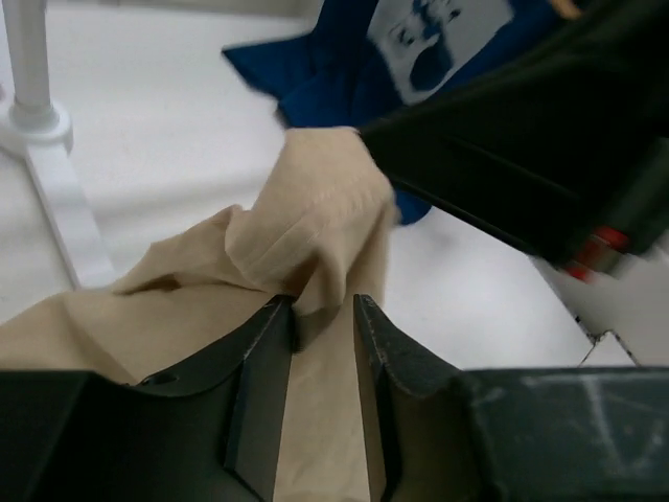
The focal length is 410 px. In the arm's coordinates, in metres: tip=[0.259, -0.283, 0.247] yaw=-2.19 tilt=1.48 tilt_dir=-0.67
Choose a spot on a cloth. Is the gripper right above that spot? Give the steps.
Cloth: pixel (309, 241)
Spot straight below the gripper: (321, 301)
Offset right in the image ≈ -0.016 m
Offset up in the image ≈ 0.005 m
Image right, in the arm's axes = (cos(yaw), sin(yaw)) = (cos(-2.19), sin(-2.19)) = (-0.580, -0.814)
Image up, in the arm's axes = (-sin(yaw), cos(yaw)) = (0.814, -0.580)
Move = offset right × image right + offset up × image up = -0.016 × (-0.580, -0.814) + 0.005 × (0.814, -0.580) = (0.013, 0.010) m
Target = tip + move = (0.259, -0.283) + (0.013, 0.010) = (0.272, -0.273) m
Length of the move = √(0.013² + 0.010²) = 0.016 m
Lined up (within 0.02 m)? 0.016 < 0.02, so yes
